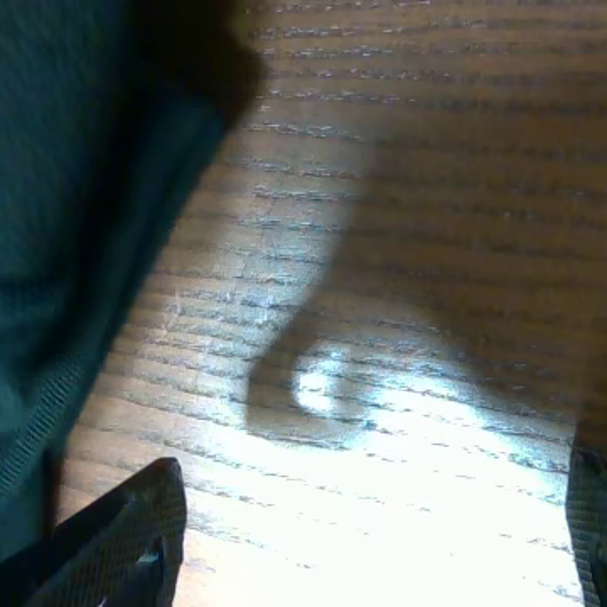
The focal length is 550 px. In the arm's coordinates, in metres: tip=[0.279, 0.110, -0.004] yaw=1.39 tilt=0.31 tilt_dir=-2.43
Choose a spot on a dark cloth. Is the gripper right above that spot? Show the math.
Dark cloth: at (27, 150)
Going straight down, the gripper lands at: (385, 470)
Gap right in the image ≈ -0.049 m
Gap up in the image ≈ 0.058 m
Image right, in the arm's axes = (cos(yaw), sin(yaw)) = (cos(1.39), sin(1.39)) = (0.180, 0.984)
Image up, in the arm's axes = (-sin(yaw), cos(yaw)) = (-0.984, 0.180)
Move = gap right * image right + gap up * image up = -0.049 * (0.180, 0.984) + 0.058 * (-0.984, 0.180) = (-0.066, -0.038) m
Target = tip + move = (0.279, 0.110) + (-0.066, -0.038) = (0.213, 0.072) m
Distance to move = sqrt((-0.066)^2 + (-0.038)^2) = 0.076 m
Lined up (within 0.02 m)? 0.076 >= 0.02, so no
